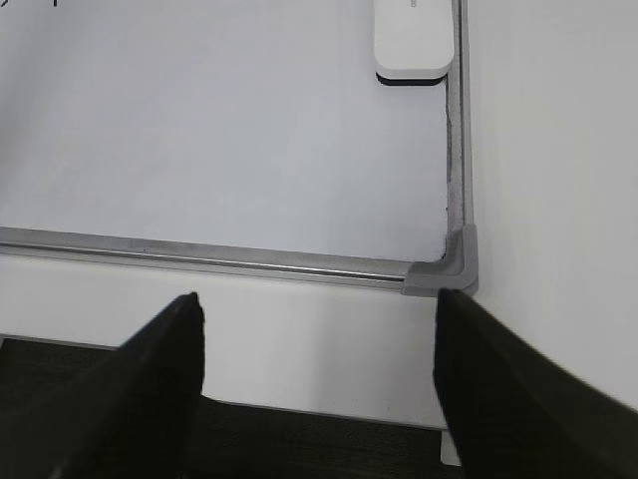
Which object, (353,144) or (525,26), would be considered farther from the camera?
(525,26)

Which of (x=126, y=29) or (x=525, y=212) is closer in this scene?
(x=525, y=212)

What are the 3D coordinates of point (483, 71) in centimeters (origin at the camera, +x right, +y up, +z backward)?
(13.3, 12.3, -40.2)

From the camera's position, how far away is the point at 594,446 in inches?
2.46

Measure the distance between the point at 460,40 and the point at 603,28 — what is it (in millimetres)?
121

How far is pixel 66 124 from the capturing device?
404mm

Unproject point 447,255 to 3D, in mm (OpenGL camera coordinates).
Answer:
(80, -22, -310)

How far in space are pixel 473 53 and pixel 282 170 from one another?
0.192 metres

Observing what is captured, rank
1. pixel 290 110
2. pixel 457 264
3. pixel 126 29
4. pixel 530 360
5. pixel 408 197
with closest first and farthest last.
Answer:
pixel 530 360
pixel 457 264
pixel 408 197
pixel 290 110
pixel 126 29

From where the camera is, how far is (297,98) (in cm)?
40.0

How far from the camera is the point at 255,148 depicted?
37.9 centimetres

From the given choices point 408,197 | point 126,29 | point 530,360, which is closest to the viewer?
point 530,360

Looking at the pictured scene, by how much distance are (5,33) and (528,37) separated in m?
0.476

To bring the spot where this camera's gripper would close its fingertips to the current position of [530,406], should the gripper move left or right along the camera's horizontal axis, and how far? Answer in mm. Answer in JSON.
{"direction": "right", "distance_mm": 33}

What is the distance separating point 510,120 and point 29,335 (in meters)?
0.373

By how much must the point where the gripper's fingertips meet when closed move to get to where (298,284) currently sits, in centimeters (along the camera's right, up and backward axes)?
(-1.4, -1.7, -20.5)

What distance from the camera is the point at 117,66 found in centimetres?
43.2

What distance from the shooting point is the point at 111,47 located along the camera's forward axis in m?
0.443

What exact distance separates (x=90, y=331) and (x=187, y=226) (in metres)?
0.093

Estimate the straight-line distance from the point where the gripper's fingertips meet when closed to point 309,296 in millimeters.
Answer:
202

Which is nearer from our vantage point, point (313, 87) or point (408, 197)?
point (408, 197)

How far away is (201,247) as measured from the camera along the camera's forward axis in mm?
336

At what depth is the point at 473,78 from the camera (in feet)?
1.312

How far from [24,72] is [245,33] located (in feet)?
0.653

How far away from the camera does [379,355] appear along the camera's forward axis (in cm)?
30.1

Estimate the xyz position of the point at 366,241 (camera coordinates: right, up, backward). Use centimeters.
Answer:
(3.1, -1.4, -33.3)

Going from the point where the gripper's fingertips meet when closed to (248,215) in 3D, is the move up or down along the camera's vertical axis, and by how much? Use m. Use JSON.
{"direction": "up", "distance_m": 0.030}
